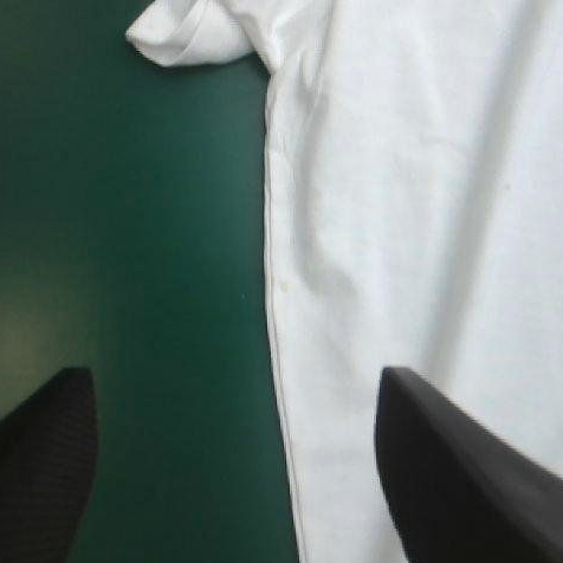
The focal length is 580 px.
Input: Determine the displacement, expressed in the gripper frame, that brings the fingertips to the T-shirt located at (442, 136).
A. 10.2 cm to the right / 2.4 cm down / 18.7 cm forward
B. 10.2 cm to the left / 2.4 cm down / 18.7 cm forward
C. 10.2 cm to the left / 2.4 cm up / 18.7 cm forward
D. 10.2 cm to the right / 2.4 cm up / 18.7 cm forward
Output: D.
